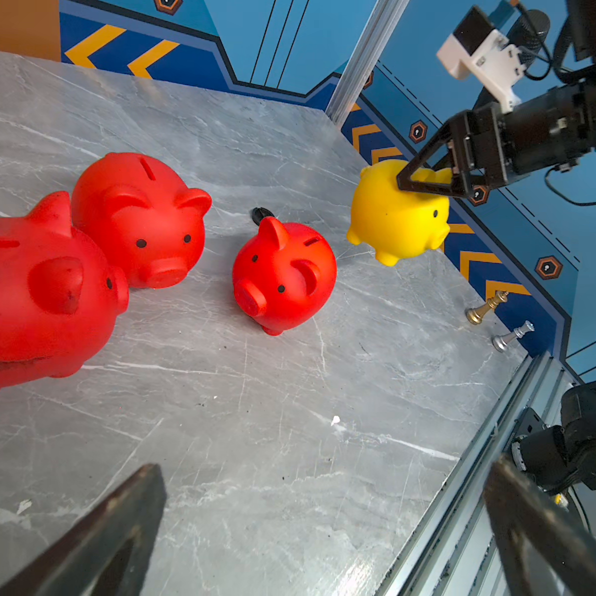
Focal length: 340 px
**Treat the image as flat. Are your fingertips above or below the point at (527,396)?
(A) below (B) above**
A

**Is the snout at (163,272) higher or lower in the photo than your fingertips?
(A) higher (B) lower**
A

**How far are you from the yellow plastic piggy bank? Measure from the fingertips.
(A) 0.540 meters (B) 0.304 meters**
B

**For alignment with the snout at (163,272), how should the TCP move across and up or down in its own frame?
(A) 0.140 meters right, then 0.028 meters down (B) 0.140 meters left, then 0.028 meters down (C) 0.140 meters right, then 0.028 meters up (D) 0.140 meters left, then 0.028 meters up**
B

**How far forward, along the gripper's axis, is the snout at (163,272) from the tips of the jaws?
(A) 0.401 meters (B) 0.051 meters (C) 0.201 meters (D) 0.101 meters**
C

